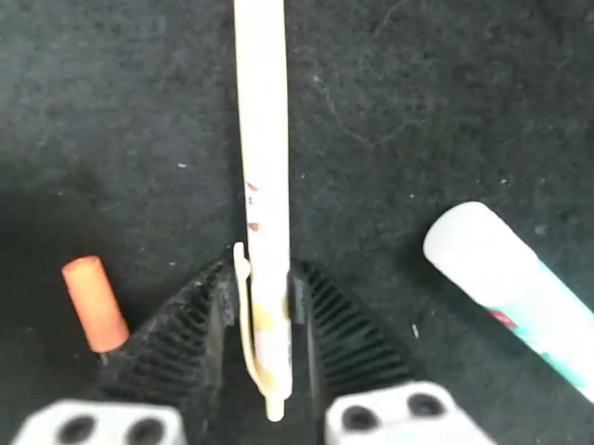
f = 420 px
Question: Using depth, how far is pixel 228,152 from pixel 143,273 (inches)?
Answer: Approximately 1.7 in

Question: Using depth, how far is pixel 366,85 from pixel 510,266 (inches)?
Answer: Approximately 2.3 in

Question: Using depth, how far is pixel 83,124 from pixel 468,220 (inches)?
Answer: Approximately 4.0 in

